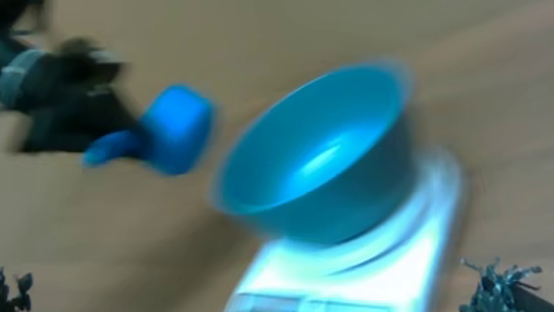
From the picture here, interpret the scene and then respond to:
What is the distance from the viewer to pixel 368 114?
419mm

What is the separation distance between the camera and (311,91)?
17.02 inches

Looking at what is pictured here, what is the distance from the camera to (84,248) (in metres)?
0.750

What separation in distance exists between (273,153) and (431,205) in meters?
0.151

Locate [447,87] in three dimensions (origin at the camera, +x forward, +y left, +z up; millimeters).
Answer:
(512, -179, 74)

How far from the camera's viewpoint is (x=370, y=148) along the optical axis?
291mm

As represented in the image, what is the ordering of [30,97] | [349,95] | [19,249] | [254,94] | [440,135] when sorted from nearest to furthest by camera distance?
1. [30,97]
2. [349,95]
3. [440,135]
4. [254,94]
5. [19,249]

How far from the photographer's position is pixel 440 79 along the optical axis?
53.1 centimetres

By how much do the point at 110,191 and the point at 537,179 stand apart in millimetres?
763

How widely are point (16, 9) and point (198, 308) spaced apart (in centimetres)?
31.4

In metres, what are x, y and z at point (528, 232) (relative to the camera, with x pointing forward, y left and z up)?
(0.320, -0.161, -0.048)

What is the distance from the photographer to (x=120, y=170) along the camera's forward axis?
38.95 inches

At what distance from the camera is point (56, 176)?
98.7cm

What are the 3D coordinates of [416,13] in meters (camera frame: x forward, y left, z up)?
(0.621, -0.181, 0.185)

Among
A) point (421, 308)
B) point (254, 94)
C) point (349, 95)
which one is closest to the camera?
point (421, 308)

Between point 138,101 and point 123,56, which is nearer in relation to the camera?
point 123,56

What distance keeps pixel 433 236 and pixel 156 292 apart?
319mm

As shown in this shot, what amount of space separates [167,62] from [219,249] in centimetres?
49.0

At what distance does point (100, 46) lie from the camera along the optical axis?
94.7 centimetres

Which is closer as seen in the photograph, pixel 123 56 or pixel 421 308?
pixel 421 308

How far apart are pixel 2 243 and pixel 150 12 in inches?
21.03

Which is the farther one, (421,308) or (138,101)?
(138,101)

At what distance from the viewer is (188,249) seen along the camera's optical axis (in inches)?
21.88
